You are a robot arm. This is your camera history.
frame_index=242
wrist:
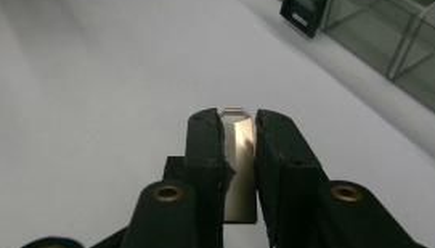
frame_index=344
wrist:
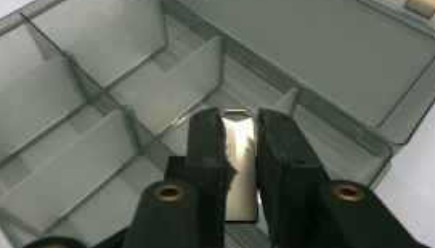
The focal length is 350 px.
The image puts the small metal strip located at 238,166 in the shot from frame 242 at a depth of 9 centimeters.
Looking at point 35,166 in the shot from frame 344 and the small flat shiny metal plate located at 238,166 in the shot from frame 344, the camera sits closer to the small flat shiny metal plate located at 238,166 in the shot from frame 344.
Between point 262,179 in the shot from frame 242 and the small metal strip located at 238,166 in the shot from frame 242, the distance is 1 centimeter.
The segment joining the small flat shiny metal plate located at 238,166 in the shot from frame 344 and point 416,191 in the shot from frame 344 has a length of 13 centimeters.
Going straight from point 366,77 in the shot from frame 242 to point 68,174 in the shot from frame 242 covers 16 centimeters.
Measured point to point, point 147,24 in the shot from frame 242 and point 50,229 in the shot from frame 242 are 13 centimeters apart.
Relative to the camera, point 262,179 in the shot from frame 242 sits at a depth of 9 centimeters.
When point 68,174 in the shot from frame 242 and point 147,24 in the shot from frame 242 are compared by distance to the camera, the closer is point 68,174 in the shot from frame 242.
